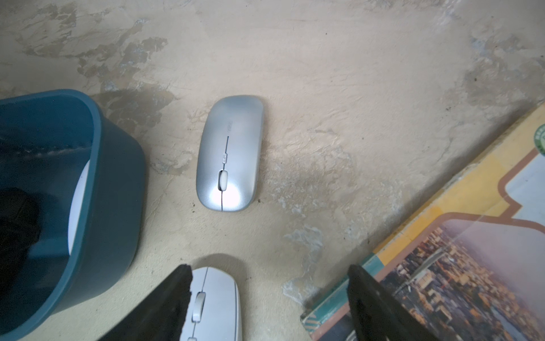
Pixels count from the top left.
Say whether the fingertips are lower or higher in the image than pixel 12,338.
Higher.
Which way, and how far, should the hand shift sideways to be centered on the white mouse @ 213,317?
Left: 4.1 cm.
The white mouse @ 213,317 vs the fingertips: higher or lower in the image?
Lower.
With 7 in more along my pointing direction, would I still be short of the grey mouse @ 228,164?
No.
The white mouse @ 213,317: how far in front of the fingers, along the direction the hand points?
Approx. 1.4 cm.
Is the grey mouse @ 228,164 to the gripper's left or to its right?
Left.
